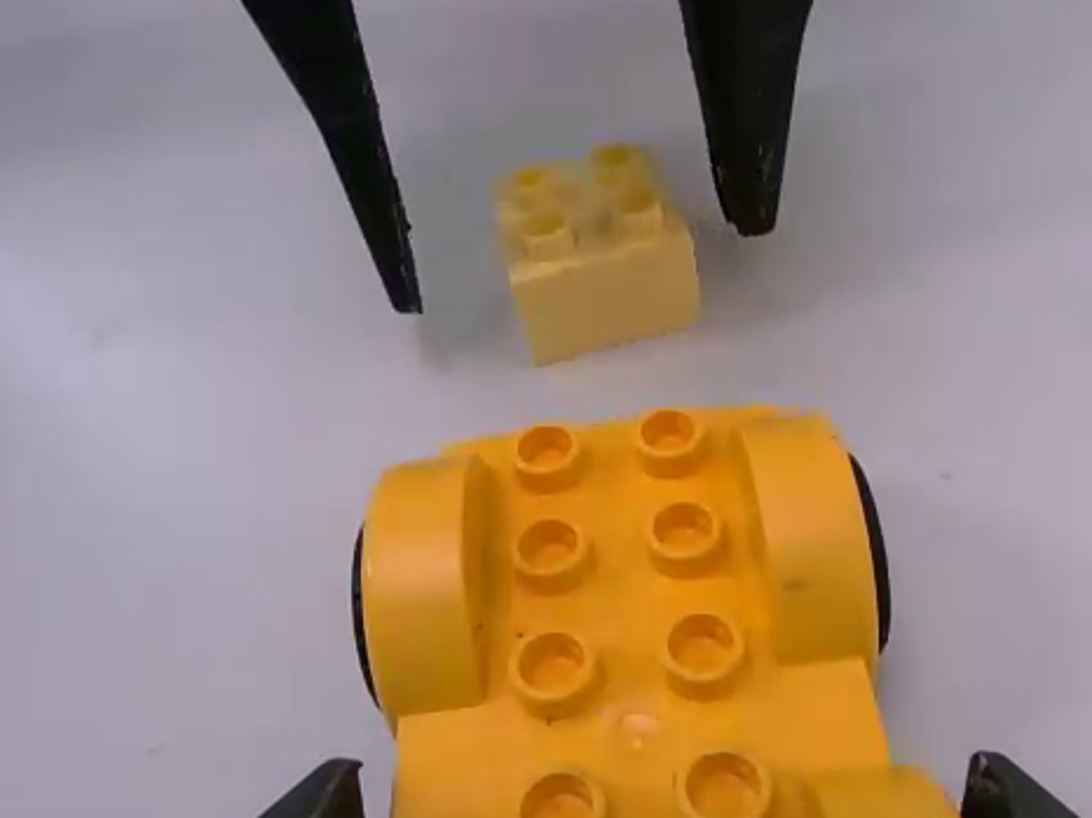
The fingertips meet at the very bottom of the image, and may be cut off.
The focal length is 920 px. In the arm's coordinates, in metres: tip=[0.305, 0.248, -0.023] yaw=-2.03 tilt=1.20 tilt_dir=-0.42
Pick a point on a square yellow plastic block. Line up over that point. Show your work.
Square yellow plastic block: at (598, 247)
Going straight down, the gripper lands at: (672, 812)
Offset right in the image ≈ -0.012 m
Offset up in the image ≈ 0.098 m
Image right, in the arm's axes = (cos(yaw), sin(yaw)) = (cos(-2.03), sin(-2.03)) = (-0.443, -0.896)
Image up, in the arm's axes = (-sin(yaw), cos(yaw)) = (0.896, -0.443)
Move = offset right · image right + offset up · image up = -0.012 · (-0.443, -0.896) + 0.098 · (0.896, -0.443) = (0.093, -0.033) m
New position = tip + move = (0.305, 0.248) + (0.093, -0.033) = (0.398, 0.215) m
Length of the move = √(0.093² + (-0.033)²) = 0.099 m
Lined up to begin with (within 0.02 m)? 0.099 ≥ 0.02, so no
